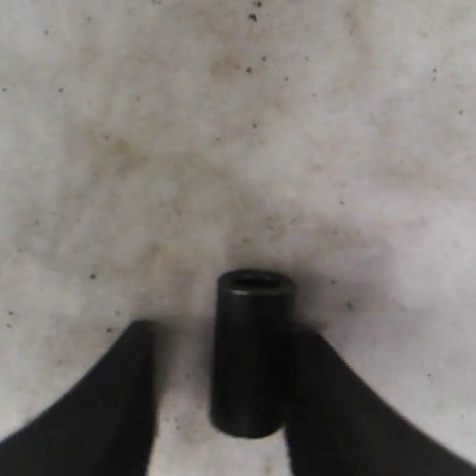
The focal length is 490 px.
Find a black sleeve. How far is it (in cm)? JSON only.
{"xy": [252, 364], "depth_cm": 10.6}
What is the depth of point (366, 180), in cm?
11.4
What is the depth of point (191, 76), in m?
0.109
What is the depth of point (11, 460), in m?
0.064
